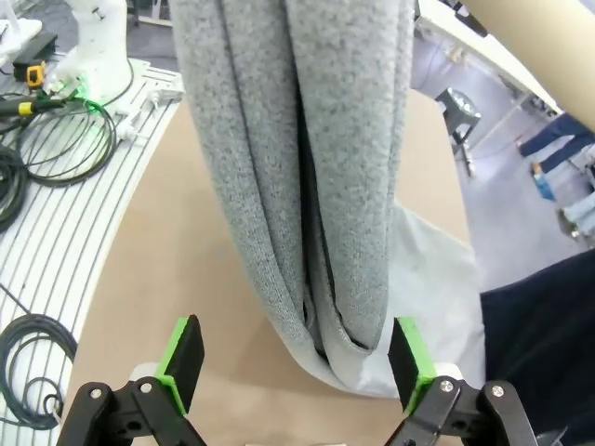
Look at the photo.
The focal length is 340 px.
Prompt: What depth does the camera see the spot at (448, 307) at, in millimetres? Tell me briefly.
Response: The camera sees the spot at (448, 307) at a depth of 499 mm.

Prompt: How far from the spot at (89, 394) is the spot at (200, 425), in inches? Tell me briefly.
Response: The distance of the spot at (200, 425) from the spot at (89, 394) is about 12 in.

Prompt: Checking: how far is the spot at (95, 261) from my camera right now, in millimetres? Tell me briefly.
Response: The spot at (95, 261) is at a depth of 501 mm.

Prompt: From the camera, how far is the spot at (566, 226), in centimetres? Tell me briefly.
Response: The camera is separated from the spot at (566, 226) by 258 cm.

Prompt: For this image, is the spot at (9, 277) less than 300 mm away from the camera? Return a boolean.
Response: false

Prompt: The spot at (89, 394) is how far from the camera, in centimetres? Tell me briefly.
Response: The depth of the spot at (89, 394) is 8 cm.

